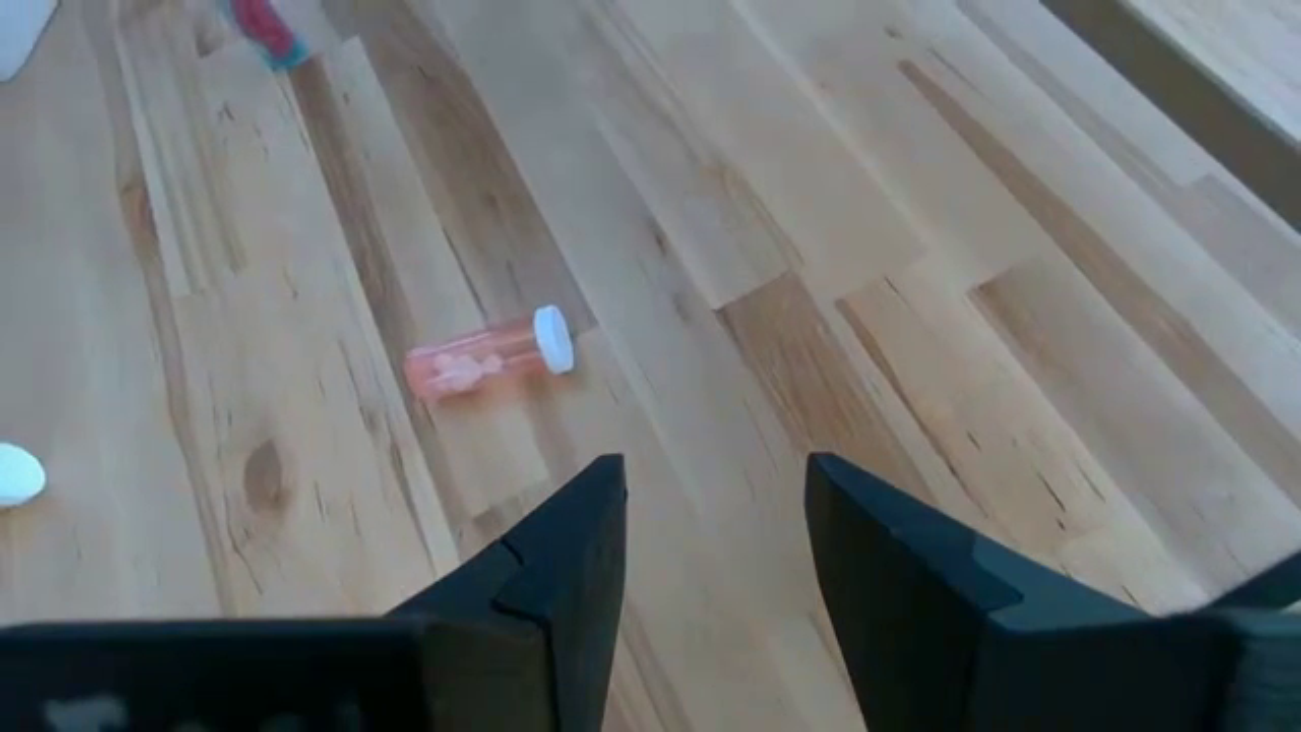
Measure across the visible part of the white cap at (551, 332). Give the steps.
Real span: about 2.7 cm
Opposite edges: (543, 307), (565, 373)
Span in pixels = sqrt((565 - 543)^2 + (373 - 307)^2) = 70 px
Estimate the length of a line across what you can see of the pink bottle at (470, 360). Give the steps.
Real span: about 7.3 cm
Opposite edges: (406, 377), (570, 336)
Span in pixels = sqrt((570 - 406)^2 + (377 - 336)^2) = 169 px
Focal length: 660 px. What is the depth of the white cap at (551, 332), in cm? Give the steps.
Distance from the camera = focal length * real span / span in pixels = 660 * 2.7 / 70 = 25.5 cm
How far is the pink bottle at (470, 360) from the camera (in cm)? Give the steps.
Distance from the camera = focal length * real span / span in pixels = 660 * 7.3 / 169 = 28.5 cm
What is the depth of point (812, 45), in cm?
32.2
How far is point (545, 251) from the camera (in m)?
0.297
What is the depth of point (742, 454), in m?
0.252
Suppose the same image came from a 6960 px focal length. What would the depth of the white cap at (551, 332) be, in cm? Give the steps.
Distance from the camera = focal length * real span / span in pixels = 6960 * 2.7 / 70 = 268.5 cm
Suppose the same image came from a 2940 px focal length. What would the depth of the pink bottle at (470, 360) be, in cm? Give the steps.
Distance from the camera = focal length * real span / span in pixels = 2940 * 7.3 / 169 = 127.0 cm
